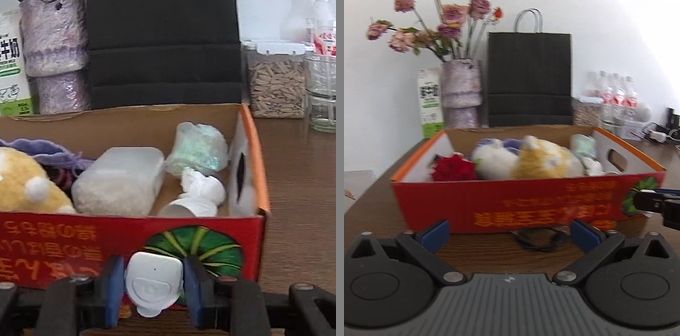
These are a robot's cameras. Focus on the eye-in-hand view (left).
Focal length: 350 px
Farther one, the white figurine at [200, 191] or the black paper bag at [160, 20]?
black paper bag
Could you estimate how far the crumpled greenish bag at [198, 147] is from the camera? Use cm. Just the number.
32.7
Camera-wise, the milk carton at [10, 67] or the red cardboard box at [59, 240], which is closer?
red cardboard box
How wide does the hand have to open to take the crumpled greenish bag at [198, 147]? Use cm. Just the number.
5.6
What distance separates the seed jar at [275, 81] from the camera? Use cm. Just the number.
52.6
